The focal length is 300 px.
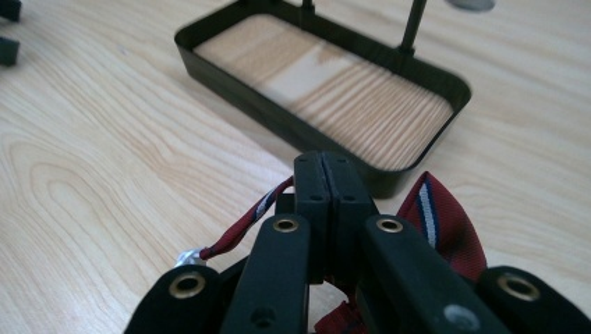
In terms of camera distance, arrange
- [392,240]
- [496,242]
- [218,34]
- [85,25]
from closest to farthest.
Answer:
[392,240]
[496,242]
[218,34]
[85,25]

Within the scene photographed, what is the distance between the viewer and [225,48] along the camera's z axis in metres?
0.249

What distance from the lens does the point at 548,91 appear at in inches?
8.95

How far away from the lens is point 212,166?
19.3 centimetres

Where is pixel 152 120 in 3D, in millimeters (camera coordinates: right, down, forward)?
(-102, -33, 217)

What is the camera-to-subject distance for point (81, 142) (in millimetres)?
206

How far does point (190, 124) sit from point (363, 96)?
4.86 inches

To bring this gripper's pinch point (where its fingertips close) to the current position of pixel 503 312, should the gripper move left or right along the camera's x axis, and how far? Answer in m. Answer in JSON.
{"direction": "right", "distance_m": 0.028}

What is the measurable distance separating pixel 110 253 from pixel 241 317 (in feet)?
0.480

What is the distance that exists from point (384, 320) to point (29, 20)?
409 mm

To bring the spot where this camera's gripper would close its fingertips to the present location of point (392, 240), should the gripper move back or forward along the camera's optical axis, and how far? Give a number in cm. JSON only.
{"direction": "back", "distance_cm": 4.6}

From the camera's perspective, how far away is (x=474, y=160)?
0.630 feet

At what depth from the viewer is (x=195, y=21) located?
0.235m

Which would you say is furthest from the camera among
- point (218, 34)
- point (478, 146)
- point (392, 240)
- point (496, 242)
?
point (218, 34)

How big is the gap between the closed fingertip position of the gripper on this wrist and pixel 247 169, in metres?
0.088

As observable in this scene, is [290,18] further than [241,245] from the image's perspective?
Yes

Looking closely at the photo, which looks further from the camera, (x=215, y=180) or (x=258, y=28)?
(x=258, y=28)

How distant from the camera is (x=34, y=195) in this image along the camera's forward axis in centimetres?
18.2

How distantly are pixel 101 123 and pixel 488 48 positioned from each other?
0.318 metres

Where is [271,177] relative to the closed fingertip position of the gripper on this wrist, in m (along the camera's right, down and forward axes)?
(-0.024, 0.000, 0.075)

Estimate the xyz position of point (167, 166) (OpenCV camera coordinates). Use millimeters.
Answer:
(-81, 0, 193)

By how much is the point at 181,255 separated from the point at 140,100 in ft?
0.439

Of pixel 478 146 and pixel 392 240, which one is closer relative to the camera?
pixel 392 240

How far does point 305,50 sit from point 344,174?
18.0 cm

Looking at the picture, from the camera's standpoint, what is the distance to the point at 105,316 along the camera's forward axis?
0.143 meters

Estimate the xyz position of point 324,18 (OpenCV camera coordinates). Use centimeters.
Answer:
(2.3, -11.8, 24.1)

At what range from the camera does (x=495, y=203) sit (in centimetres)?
17.4
